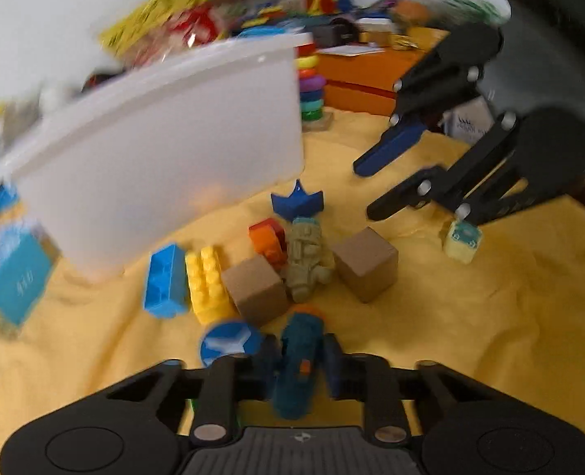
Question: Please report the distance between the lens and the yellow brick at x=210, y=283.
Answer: 8 in.

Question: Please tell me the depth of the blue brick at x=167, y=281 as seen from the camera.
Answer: 8 in.

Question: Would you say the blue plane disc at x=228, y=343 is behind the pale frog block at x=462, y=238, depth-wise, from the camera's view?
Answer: No.

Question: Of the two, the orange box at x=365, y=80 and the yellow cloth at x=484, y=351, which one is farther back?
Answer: The orange box.

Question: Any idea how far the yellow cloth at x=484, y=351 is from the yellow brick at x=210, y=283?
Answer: 7 in.

